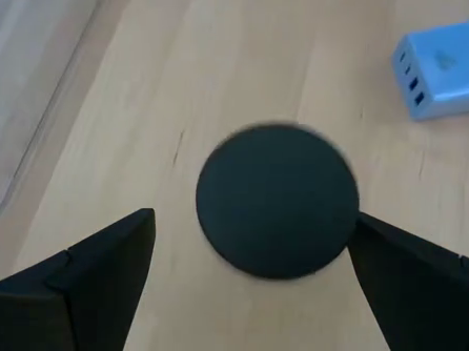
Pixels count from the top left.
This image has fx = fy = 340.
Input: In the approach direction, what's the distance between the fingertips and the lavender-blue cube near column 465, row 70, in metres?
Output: Around 0.091 m to go.
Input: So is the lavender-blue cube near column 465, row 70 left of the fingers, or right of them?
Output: Confirmed: right.
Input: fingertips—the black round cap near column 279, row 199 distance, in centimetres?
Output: 2.0 cm.
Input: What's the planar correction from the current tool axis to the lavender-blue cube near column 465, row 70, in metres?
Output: Move 0.122 m right and 0.041 m up.
